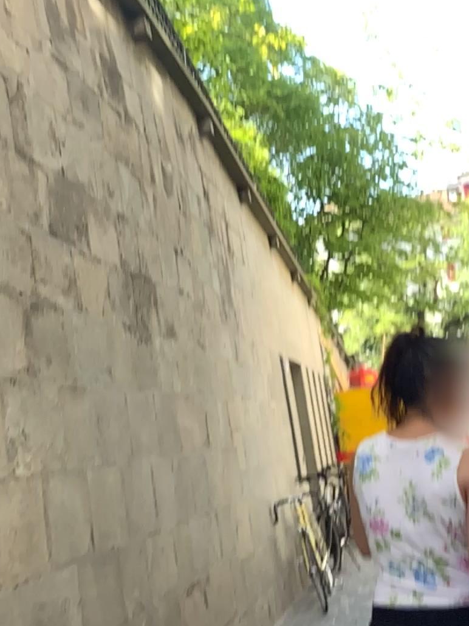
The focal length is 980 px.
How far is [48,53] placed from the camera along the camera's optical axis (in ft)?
15.1

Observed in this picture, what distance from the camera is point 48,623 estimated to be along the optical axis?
3554 mm

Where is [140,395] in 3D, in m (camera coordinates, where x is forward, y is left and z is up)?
(5.00, 0.48, -0.42)

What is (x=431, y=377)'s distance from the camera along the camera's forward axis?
7.56 ft

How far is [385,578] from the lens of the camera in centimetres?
229

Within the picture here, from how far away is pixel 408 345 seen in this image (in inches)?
92.8

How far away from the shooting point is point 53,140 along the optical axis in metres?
4.41

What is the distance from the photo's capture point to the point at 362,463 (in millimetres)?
2348

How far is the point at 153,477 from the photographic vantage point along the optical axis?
4.97 m

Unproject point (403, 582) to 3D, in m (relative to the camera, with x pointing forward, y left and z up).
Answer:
(2.26, -0.39, -0.62)

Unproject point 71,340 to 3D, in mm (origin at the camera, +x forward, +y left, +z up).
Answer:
(4221, 697, -118)

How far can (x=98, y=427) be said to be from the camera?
4354mm
